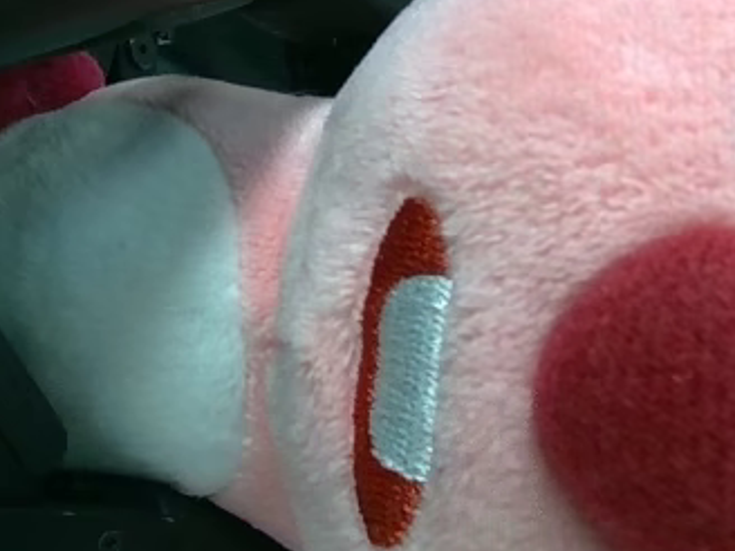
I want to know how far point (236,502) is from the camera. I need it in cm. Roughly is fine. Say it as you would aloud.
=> Ten centimetres.
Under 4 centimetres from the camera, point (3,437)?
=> No.
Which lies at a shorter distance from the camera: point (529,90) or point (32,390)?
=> Point (529,90).
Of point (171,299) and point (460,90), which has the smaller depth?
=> Point (460,90).
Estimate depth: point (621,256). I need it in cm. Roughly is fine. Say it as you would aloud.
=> Six centimetres.
